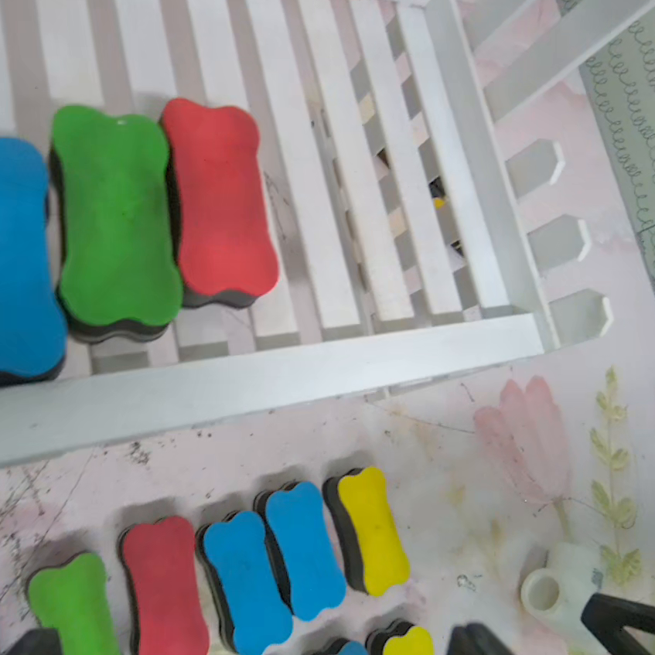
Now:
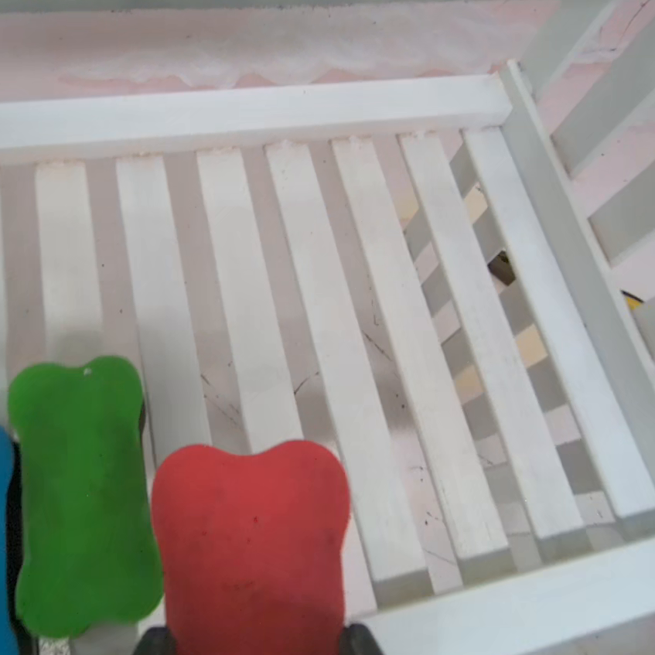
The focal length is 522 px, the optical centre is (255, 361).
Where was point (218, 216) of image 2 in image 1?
[201, 21]
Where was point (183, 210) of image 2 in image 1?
[166, 11]
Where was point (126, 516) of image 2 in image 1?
[149, 235]
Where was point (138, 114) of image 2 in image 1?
out of view
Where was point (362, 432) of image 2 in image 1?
[316, 221]
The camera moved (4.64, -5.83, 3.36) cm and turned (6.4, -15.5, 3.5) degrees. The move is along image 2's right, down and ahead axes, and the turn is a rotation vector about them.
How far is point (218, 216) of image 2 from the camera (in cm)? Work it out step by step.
Match in image 1: (201, 21)
Lens distortion: small, but non-square pixels can throw off triangulation
Depth ≈ 20.3 cm
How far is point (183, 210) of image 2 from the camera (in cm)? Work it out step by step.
Match in image 1: (166, 11)
Lens distortion: small, but non-square pixels can throw off triangulation
Depth ≈ 20.9 cm
